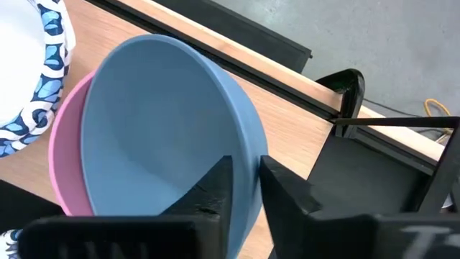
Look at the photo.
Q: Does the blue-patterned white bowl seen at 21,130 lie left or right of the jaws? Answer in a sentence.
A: Horizontally, the blue-patterned white bowl seen at 21,130 is offset from the gripper to the left.
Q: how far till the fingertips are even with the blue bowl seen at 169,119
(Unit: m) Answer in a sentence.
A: The blue bowl seen at 169,119 lies ahead of the gripper tips, along the gripper axis, by 0.061m.
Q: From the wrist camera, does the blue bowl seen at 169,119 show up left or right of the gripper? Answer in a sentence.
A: Measured against the claw, the blue bowl seen at 169,119 lies left.
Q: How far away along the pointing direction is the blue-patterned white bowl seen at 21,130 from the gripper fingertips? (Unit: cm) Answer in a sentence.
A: Ignoring sideways offset, the blue-patterned white bowl seen at 21,130 is ahead of the fingertips along the tool axis by 7.6cm.
